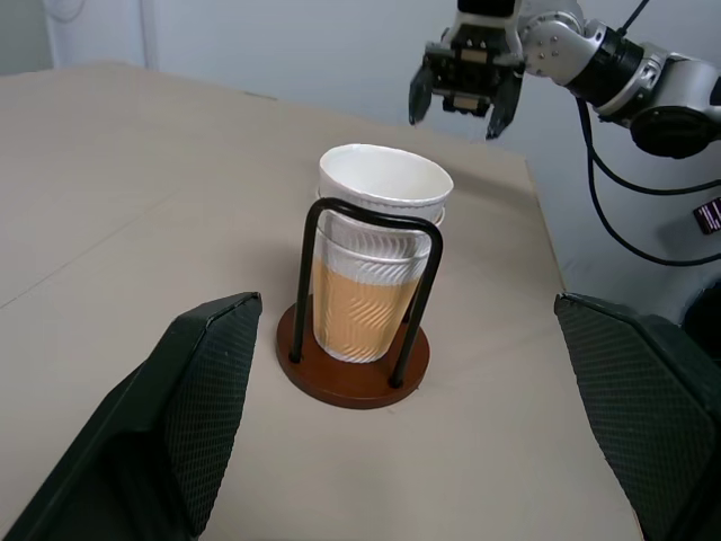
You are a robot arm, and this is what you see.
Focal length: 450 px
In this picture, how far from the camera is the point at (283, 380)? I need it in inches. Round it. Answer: 11 in
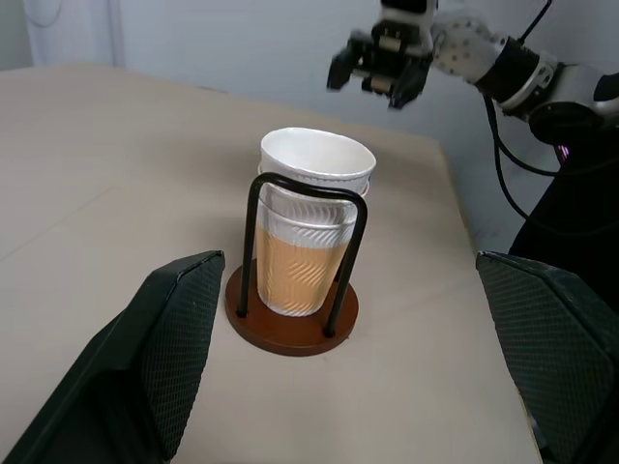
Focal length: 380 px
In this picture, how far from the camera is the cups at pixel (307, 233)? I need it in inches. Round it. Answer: 9 in
